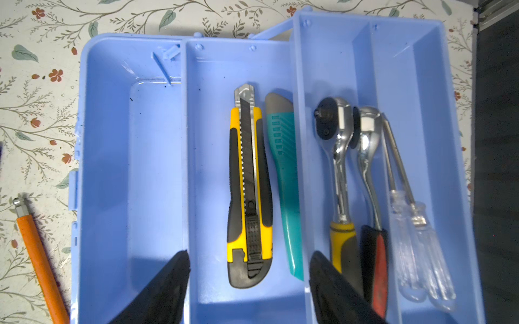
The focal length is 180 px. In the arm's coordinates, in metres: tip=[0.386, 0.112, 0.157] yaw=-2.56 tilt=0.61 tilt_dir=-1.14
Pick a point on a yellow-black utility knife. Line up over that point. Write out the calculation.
Yellow-black utility knife: pixel (249, 225)
Spot straight below the gripper: (241, 232)
Error right in the image: about 0.007 m
Error up in the image: about 0.006 m
Image right, in the arm's axes = (cos(yaw), sin(yaw)) = (cos(-2.56), sin(-2.56)) = (-0.836, -0.549)
Image up, in the arm's axes = (-sin(yaw), cos(yaw)) = (0.549, -0.836)
Move = error right * image right + error up * image up = 0.007 * (-0.836, -0.549) + 0.006 * (0.549, -0.836) = (-0.003, -0.009) m
New position = tip + move = (0.386, 0.112) + (-0.003, -0.009) = (0.383, 0.103) m
Length of the move = sqrt((-0.003)^2 + (-0.009)^2) = 0.009 m
Already lined up (within 0.02 m)? 0.009 < 0.02, so yes
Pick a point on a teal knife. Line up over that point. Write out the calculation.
Teal knife: pixel (278, 105)
Spot straight below the gripper: (241, 232)
Error right in the image: about 0.034 m
Error up in the image: about 0.105 m
Image right, in the arm's axes = (cos(yaw), sin(yaw)) = (cos(-2.56), sin(-2.56)) = (-0.836, -0.549)
Image up, in the arm's axes = (-sin(yaw), cos(yaw)) = (0.549, -0.836)
Move = error right * image right + error up * image up = 0.034 * (-0.836, -0.549) + 0.105 * (0.549, -0.836) = (0.029, -0.106) m
New position = tip + move = (0.386, 0.112) + (0.029, -0.106) = (0.415, 0.006) m
Length of the move = sqrt(0.029^2 + (-0.106)^2) = 0.110 m
Already lined up (within 0.02 m)? 0.110 >= 0.02, so no
